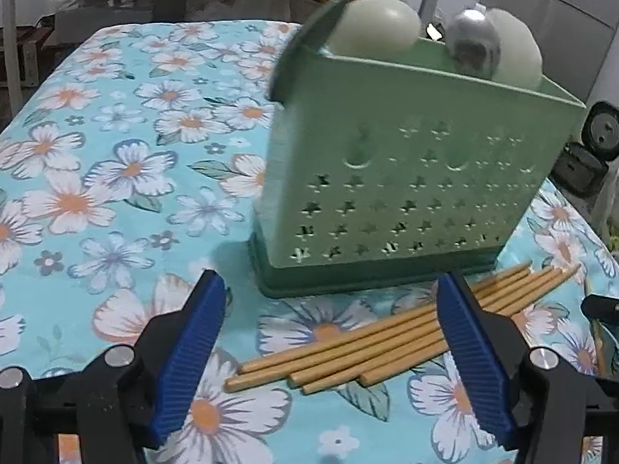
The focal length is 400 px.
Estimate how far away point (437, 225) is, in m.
0.230
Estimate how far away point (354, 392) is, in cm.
17.5
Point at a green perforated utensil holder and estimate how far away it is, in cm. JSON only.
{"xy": [399, 173], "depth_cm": 19.4}
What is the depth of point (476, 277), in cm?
26.3
